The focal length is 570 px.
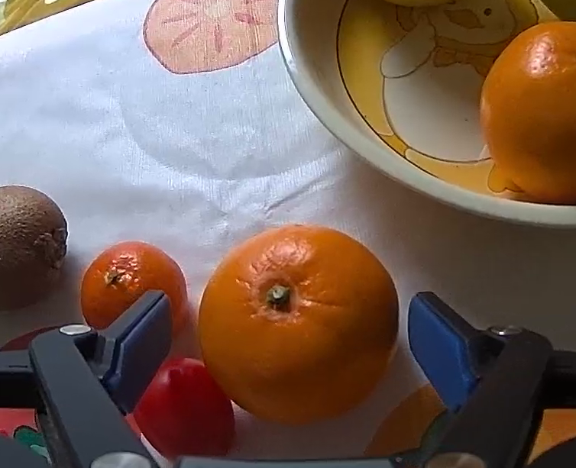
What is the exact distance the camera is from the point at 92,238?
0.221 m

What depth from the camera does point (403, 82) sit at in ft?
0.705

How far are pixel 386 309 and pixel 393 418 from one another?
1.60 inches

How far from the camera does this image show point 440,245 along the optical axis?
189 millimetres

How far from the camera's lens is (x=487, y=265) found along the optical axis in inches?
7.19

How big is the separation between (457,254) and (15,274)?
15.6 cm

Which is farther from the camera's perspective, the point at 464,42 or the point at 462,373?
the point at 464,42

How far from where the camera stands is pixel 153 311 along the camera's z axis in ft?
0.404

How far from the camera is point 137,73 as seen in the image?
0.256m

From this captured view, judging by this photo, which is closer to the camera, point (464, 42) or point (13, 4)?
point (464, 42)

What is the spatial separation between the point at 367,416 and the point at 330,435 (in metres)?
0.013

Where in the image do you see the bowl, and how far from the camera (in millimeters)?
(317, 66), 203 millimeters

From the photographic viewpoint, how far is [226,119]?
0.232 m

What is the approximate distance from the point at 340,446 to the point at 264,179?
102mm

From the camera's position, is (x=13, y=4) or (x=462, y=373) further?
(x=13, y=4)

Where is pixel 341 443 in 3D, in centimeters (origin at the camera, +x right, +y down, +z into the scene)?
(1.7, 6.6, 16.8)

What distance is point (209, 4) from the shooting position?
26.8cm

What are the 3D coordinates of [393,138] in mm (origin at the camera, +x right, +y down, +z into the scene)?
(38, -34, 202)
